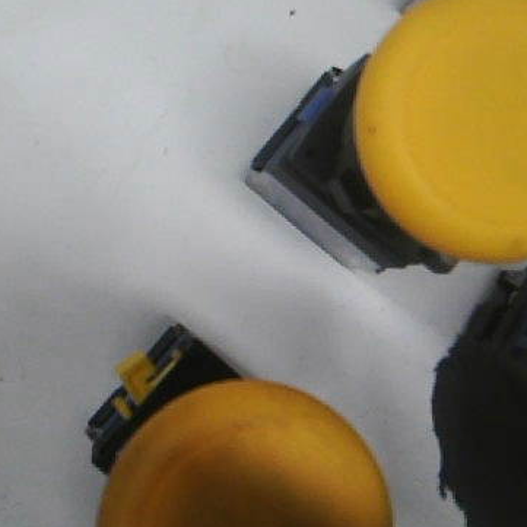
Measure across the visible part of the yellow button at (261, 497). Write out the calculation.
True size ≈ 3.7 cm
Edges: (102, 497), (389, 497)
Size in pixels = 389 − 102 = 287 px
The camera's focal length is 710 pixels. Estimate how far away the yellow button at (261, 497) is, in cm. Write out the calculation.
Depth = focal length × true size / size in pixels = 710 × 3.7 / 287 = 9.2 cm
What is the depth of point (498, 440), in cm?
9.4
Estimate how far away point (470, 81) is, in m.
0.096
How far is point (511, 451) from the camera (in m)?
0.091
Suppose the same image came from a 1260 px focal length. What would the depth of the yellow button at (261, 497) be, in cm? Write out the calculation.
Depth = focal length × true size / size in pixels = 1260 × 3.7 / 287 = 16.2 cm
